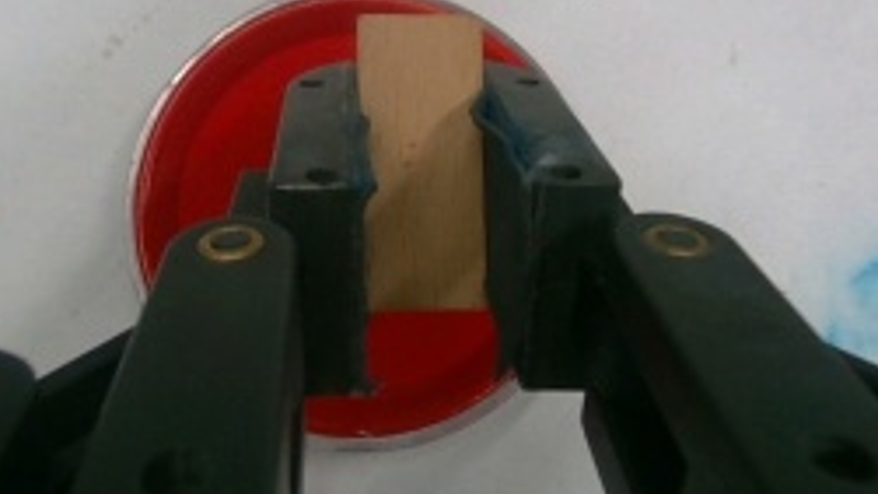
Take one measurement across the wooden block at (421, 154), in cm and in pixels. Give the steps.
Real span: about 3.6 cm
Opposite edges: (419, 14), (424, 305)
Apparent span = sqrt((424 - 419)^2 + (305 - 14)^2) = 291 px
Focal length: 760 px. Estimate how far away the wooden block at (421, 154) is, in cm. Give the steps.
Depth = focal length * real span / apparent span = 760 * 3.6 / 291 = 9.4 cm
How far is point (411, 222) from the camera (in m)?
0.095
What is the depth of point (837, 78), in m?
0.145
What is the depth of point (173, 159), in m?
0.131
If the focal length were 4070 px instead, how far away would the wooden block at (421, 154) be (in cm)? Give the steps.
Depth = focal length * real span / apparent span = 4070 * 3.6 / 291 = 50.4 cm
